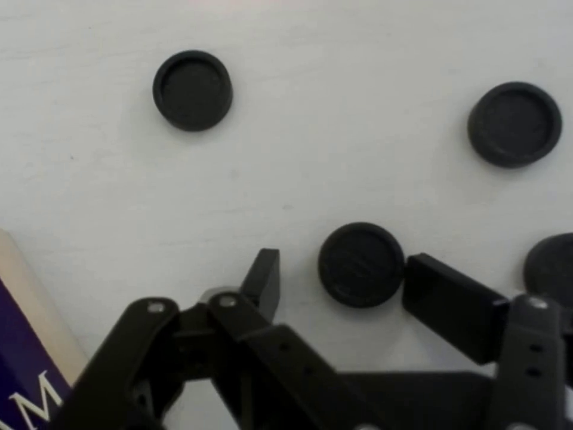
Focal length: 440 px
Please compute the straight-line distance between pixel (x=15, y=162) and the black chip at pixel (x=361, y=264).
Approx. 15 centimeters
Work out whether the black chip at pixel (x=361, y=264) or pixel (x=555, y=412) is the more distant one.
The black chip at pixel (x=361, y=264)
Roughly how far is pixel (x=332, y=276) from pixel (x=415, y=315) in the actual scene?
Approx. 3 centimeters
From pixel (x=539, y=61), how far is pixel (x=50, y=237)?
Approx. 20 centimeters
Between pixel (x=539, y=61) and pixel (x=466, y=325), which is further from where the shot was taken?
Pixel (x=539, y=61)
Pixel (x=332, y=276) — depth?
Approx. 16 centimeters
